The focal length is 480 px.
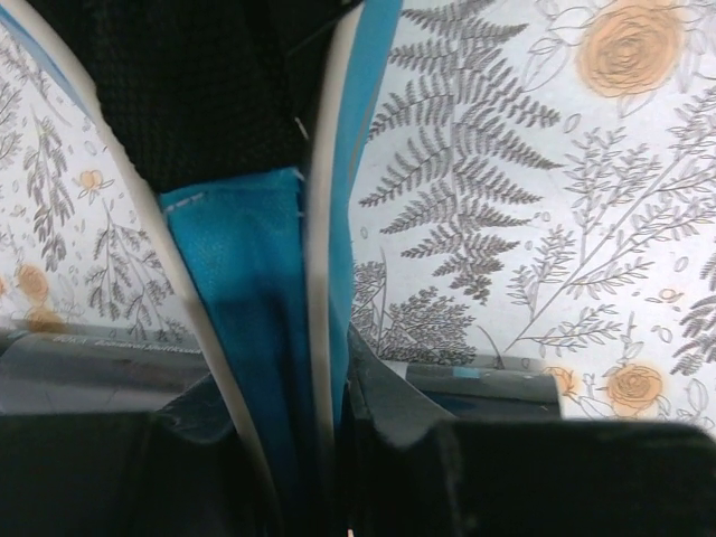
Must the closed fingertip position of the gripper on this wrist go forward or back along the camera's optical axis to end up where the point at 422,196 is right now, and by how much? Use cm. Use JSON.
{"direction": "forward", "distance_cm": 11.4}

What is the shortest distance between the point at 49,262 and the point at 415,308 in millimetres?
261

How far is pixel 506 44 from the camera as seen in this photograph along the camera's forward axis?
23.0 centimetres

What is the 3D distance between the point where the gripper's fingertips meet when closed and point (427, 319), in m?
0.150

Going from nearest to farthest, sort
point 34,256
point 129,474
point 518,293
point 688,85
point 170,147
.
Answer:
point 129,474, point 170,147, point 688,85, point 518,293, point 34,256

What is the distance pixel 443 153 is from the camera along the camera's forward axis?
0.253m

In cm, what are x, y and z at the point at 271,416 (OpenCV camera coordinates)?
(-1.4, 2.4, 7.6)

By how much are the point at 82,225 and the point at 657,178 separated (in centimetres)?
33.7

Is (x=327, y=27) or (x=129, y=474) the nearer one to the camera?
(x=129, y=474)

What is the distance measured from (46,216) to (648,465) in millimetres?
371

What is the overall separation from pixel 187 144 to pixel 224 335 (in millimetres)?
29

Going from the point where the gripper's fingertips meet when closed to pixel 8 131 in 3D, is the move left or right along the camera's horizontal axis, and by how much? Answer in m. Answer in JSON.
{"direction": "left", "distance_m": 0.216}

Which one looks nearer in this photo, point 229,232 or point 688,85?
point 229,232

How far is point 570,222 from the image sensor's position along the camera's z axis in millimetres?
253

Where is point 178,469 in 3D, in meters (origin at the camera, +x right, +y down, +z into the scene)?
(-0.016, 0.017, 0.040)

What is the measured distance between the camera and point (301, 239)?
2.83 inches

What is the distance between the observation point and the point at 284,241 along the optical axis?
71mm

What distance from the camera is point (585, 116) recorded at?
23.5 centimetres

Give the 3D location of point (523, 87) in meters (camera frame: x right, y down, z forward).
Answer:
(0.078, -0.086, 0.235)

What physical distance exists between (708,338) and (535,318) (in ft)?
0.274

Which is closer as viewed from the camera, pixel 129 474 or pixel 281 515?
pixel 129 474

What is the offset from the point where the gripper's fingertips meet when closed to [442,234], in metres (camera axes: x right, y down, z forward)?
(0.060, -0.039, 0.119)

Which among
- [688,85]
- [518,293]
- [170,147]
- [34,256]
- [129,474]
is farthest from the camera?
[34,256]

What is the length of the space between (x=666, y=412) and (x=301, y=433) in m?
0.274

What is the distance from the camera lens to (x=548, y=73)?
0.231 meters

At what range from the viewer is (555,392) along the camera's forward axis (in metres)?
0.270

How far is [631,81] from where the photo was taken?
22.6 cm
